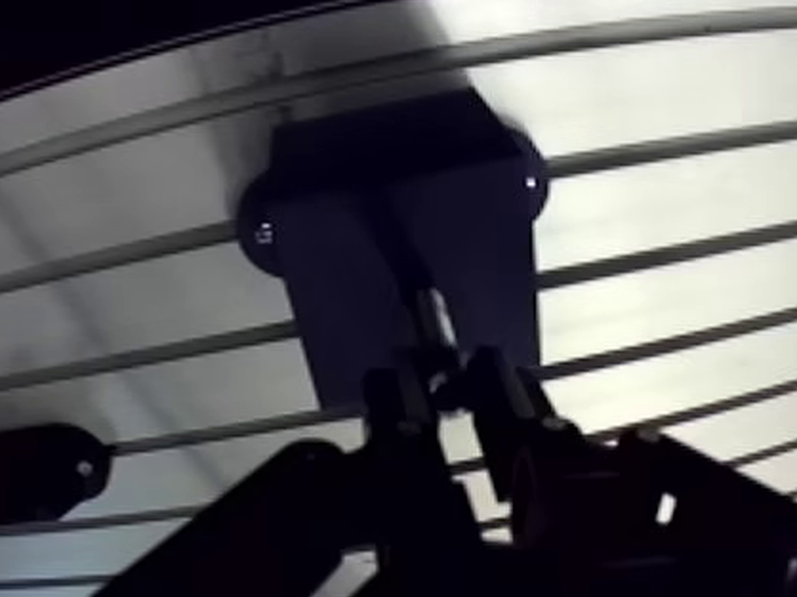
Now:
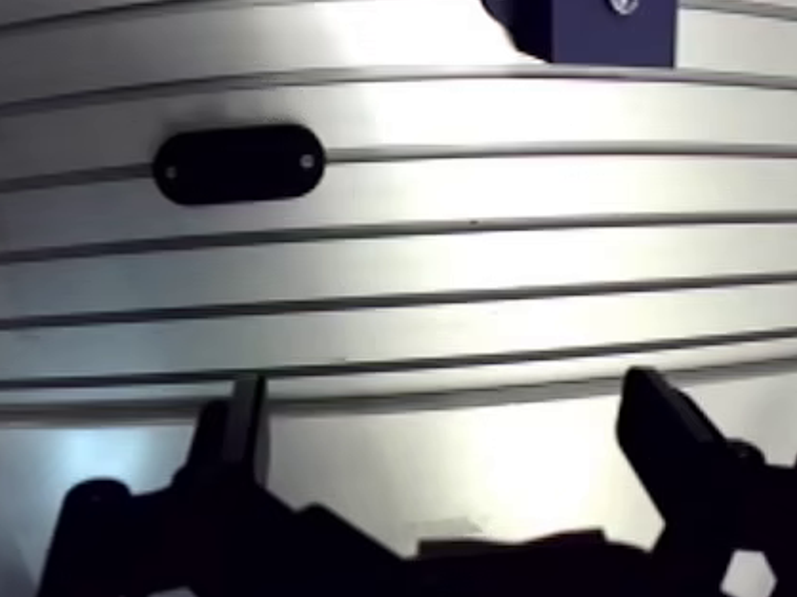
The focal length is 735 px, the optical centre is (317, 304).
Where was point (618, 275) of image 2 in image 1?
hidden
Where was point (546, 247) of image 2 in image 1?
hidden
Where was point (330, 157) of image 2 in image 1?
[114, 451]
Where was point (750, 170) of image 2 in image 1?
[708, 357]
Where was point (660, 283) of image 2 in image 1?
hidden
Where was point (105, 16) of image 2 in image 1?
out of view
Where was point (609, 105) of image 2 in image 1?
hidden
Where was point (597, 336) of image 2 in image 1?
hidden
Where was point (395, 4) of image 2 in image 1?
[128, 273]
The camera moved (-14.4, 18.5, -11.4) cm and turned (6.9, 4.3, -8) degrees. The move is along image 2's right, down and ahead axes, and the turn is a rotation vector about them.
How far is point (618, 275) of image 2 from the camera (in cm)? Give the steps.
In image 1: hidden, so can't triangulate
Estimated depth ≈ 47.8 cm
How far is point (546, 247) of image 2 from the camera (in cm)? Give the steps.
In image 1: hidden, so can't triangulate
Estimated depth ≈ 46.9 cm
